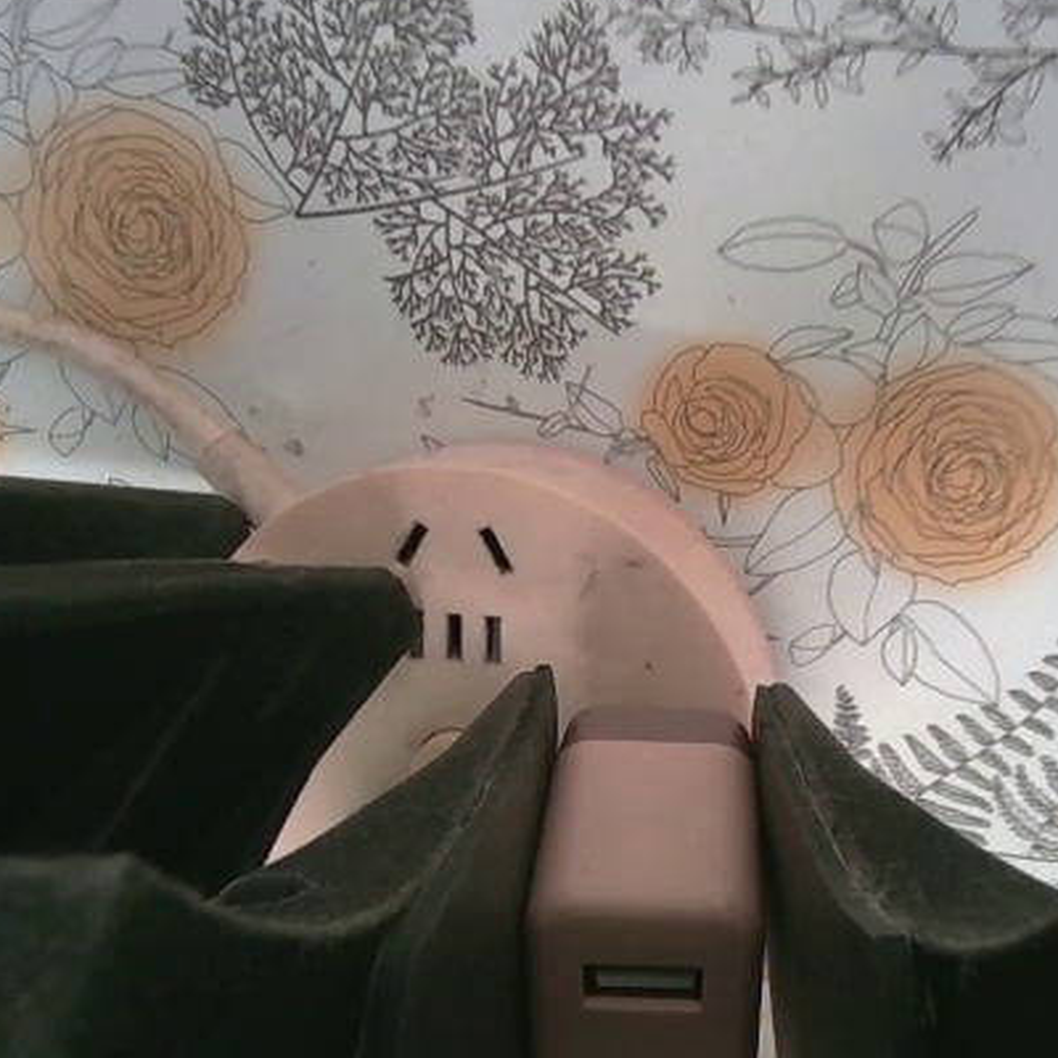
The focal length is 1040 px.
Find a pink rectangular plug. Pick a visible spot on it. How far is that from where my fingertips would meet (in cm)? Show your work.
Where the fingertips would meet: at (656, 704), depth ≈ 14.9 cm
Pink rectangular plug: at (649, 892), depth ≈ 10.7 cm
Forward = object depth - fingertip depth = 10.7 - 14.9 = -4.2 cm
Right of the fingertips ≈ 0.0 cm
Down from the fingertips ≈ 1.4 cm
Distance = sqrt(forward^2 + right^2 + down^2) = sqrt((-4.2)^2 + 0.0^2 + 1.4^2) = 4.4 cm
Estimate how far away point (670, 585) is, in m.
0.154
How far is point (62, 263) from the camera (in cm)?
18.1
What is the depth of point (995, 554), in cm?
18.4
